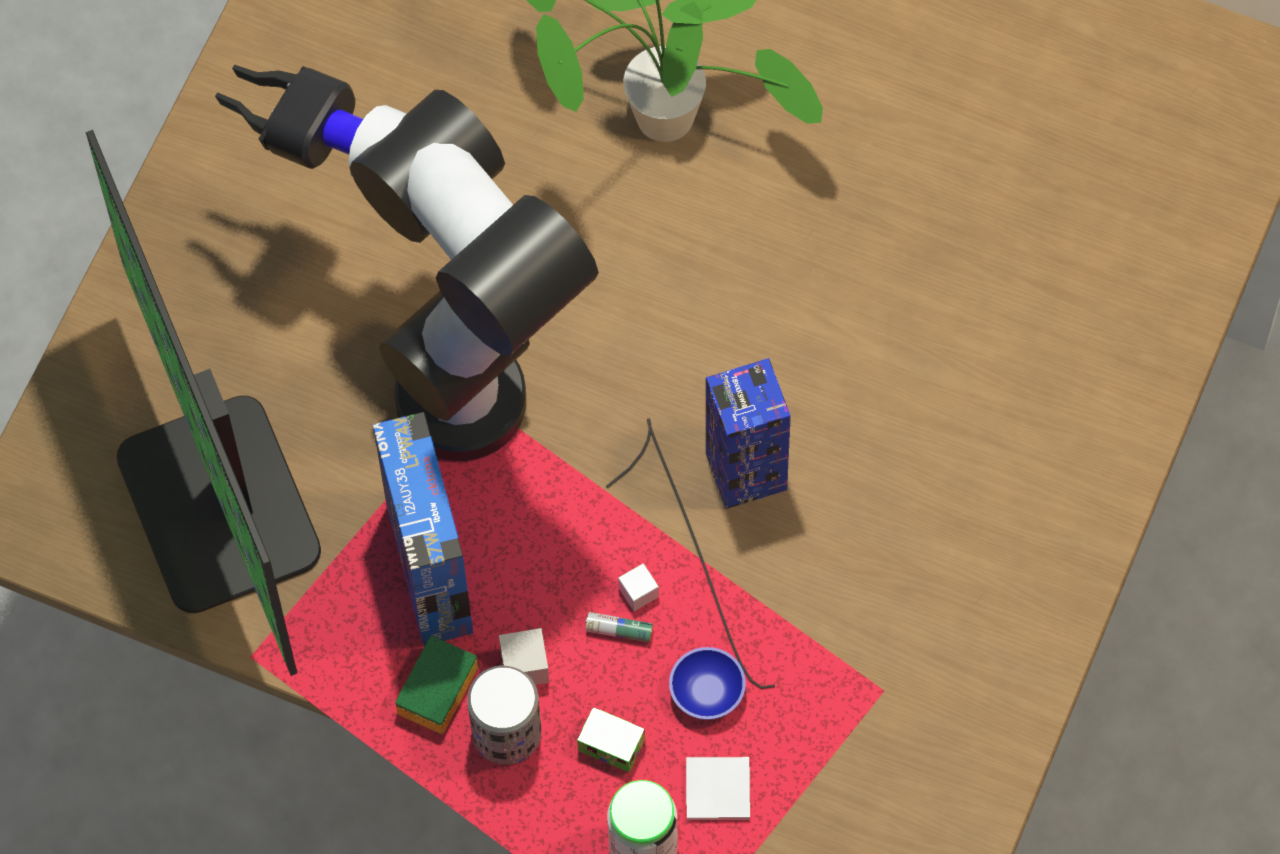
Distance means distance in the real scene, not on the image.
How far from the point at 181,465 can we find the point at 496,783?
50.1cm

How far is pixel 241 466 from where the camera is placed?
4.664 m

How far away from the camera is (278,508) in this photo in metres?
4.786

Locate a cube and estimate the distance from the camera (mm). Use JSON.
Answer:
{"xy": [526, 654], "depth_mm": 4678}

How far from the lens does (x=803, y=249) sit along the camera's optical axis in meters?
4.912

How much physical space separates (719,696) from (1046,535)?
0.399m

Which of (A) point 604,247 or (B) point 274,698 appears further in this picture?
(B) point 274,698

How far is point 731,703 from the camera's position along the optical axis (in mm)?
4687

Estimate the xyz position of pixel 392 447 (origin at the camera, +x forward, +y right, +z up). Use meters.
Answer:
(4.577, -0.256, -0.021)

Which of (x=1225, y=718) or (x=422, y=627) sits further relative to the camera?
(x=1225, y=718)

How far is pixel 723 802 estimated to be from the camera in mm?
4648

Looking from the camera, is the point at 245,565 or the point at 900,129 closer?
the point at 245,565

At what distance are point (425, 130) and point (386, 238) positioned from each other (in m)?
0.412

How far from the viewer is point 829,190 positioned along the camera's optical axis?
194.50 inches

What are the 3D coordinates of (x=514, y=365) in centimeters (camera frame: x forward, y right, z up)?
(482.2, -13.7, 6.7)

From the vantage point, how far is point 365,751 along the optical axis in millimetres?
5550

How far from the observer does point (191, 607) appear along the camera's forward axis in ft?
15.557

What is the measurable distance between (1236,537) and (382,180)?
5.190 feet
